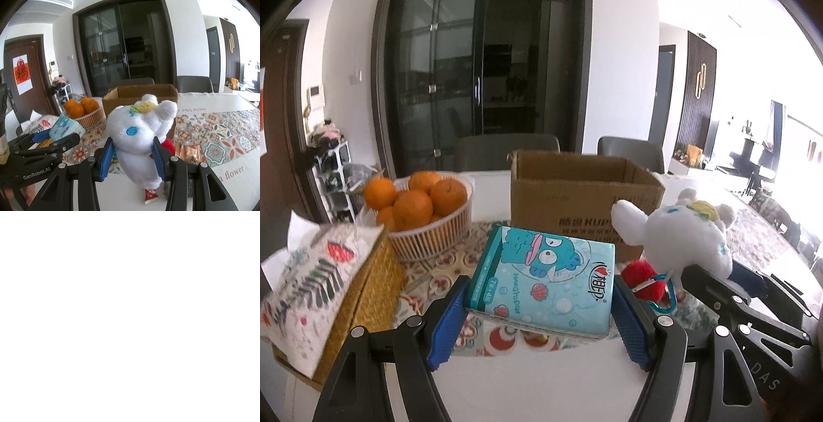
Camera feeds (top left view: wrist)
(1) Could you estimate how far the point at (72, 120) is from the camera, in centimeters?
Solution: approx. 14.2 centimeters
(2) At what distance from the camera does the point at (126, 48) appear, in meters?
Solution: approx. 1.445 meters
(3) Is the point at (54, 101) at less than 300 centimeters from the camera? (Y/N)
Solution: Y
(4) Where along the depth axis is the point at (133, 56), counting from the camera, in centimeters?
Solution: approx. 160.9 centimeters
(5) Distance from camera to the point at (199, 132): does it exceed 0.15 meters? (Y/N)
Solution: Y
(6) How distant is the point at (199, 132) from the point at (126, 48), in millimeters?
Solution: approx. 1543 millimeters
